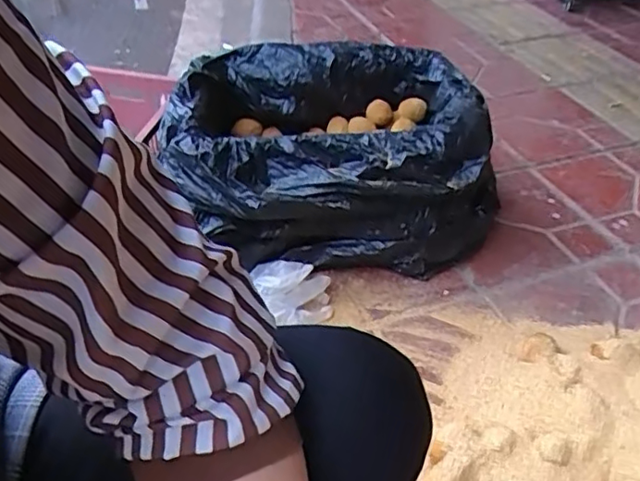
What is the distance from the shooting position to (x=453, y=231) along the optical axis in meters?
1.01

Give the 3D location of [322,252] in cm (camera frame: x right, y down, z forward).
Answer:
(0.4, 2.1, 102.5)

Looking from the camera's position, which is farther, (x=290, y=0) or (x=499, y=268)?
(x=290, y=0)

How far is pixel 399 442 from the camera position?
39.4 centimetres

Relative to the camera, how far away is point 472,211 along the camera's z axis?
1.02 m

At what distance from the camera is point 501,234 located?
1141 millimetres

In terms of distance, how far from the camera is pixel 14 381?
0.40 metres

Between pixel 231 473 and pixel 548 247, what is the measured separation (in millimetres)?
947

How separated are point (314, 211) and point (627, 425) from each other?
515mm

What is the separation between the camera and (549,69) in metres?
1.77

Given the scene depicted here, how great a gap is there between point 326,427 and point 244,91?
878 mm

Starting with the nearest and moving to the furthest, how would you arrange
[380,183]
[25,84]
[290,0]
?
[25,84], [380,183], [290,0]

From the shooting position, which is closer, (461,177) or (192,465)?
(192,465)

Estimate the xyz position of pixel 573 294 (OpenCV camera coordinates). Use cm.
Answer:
(42.3, 9.0, 100.0)

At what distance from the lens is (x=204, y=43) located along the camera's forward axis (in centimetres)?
215.3

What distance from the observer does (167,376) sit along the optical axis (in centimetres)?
29.0

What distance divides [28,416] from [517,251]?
0.91m

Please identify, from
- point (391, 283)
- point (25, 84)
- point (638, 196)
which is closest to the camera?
point (25, 84)

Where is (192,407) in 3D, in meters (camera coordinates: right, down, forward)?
(-0.062, 0.082, 0.294)

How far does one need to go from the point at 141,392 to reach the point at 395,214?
2.376 feet

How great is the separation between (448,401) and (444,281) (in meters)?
0.23

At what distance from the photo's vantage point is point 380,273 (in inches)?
40.70

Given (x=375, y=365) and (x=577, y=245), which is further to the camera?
(x=577, y=245)
